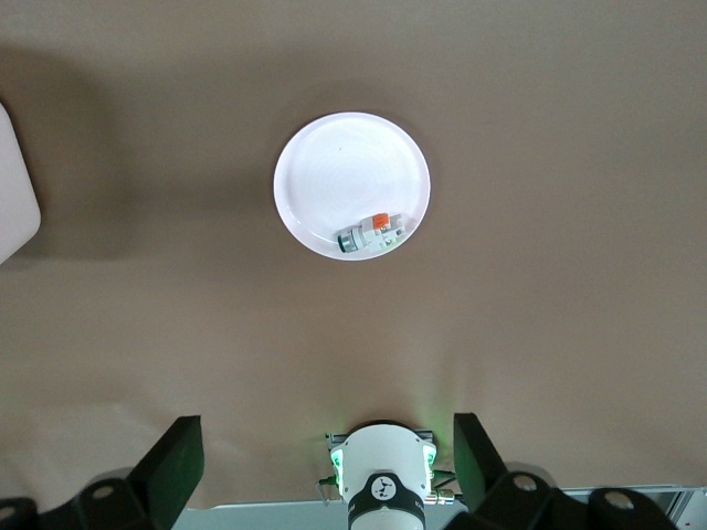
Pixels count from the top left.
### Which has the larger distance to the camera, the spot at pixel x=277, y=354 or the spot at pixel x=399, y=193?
The spot at pixel x=277, y=354

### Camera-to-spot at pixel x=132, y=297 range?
0.61 metres

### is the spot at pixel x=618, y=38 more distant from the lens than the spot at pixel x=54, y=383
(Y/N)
N

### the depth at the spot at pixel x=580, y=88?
0.46 metres

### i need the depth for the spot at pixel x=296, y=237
0.54 metres

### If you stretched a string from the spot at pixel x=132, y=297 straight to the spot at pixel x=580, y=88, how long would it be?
0.63 metres

